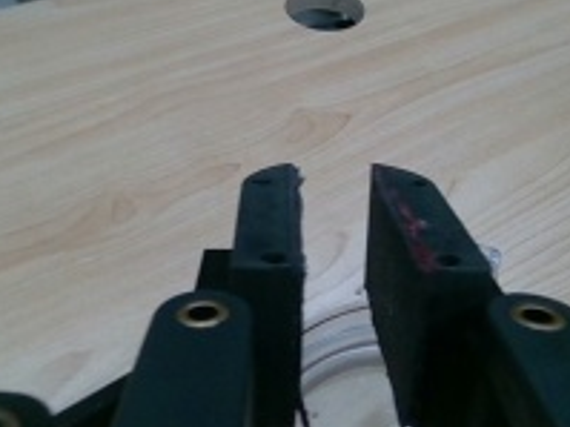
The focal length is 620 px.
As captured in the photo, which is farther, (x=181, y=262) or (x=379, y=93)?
(x=379, y=93)

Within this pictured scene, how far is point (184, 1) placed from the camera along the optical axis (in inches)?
14.76

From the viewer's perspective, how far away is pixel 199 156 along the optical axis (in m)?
0.30

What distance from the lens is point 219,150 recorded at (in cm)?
30.0

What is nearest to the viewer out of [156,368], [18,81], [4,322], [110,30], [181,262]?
[156,368]

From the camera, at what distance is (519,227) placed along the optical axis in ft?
0.92

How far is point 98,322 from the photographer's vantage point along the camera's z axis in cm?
23.9

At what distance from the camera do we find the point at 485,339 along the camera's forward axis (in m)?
0.07

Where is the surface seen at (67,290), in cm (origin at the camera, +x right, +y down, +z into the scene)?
(-8.7, 3.1, 24.7)

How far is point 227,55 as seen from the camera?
0.34 metres

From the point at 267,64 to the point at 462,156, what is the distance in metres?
0.12

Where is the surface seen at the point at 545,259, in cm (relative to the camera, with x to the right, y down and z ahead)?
(11.3, 2.0, 27.2)

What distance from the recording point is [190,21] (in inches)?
14.28

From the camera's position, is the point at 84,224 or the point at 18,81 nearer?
the point at 84,224

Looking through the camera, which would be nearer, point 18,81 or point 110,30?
point 18,81

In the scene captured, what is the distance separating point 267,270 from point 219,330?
0.01m

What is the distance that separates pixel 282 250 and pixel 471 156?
0.819ft

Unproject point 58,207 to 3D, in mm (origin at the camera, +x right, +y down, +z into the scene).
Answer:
(-100, -3, 272)

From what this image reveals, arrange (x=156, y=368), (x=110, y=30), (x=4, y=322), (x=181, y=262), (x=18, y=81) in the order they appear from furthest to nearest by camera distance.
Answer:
(x=110, y=30) → (x=18, y=81) → (x=181, y=262) → (x=4, y=322) → (x=156, y=368)

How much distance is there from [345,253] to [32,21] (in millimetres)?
231

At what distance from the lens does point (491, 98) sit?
1.105ft

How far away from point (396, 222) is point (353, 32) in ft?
0.99

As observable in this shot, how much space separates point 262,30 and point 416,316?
1.015ft
